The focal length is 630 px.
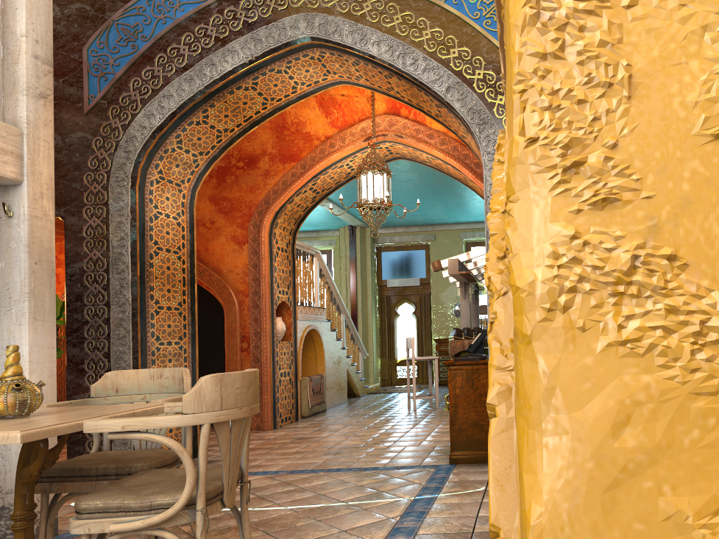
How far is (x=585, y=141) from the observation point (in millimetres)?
435

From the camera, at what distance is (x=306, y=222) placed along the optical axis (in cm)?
1711

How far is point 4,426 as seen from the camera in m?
2.94

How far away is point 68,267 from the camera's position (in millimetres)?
7342

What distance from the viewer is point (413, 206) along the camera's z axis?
15.1 meters

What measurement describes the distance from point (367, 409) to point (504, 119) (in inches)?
283

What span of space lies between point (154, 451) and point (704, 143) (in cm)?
423

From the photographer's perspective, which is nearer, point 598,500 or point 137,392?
point 598,500

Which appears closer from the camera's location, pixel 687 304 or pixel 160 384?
pixel 687 304

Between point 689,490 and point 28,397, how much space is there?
3.35 meters

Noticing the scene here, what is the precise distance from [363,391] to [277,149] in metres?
6.79

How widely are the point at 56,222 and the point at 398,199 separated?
7.89 meters

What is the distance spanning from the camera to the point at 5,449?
4827 mm

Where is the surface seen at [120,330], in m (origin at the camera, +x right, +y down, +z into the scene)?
(-2.33, 0.64, 7.01)

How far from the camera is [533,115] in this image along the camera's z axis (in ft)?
1.47

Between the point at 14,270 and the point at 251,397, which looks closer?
the point at 251,397

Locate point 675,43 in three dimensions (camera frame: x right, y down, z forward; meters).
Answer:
(0.22, -0.16, 0.43)

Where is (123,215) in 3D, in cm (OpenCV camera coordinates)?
(-232, -52, 714)

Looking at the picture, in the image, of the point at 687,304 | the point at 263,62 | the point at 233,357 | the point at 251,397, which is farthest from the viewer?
the point at 233,357

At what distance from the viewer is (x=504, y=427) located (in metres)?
0.54

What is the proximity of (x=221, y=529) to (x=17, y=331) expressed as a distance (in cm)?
194

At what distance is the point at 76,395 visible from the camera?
23.5ft

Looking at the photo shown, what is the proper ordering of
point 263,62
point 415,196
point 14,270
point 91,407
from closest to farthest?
1. point 91,407
2. point 14,270
3. point 263,62
4. point 415,196
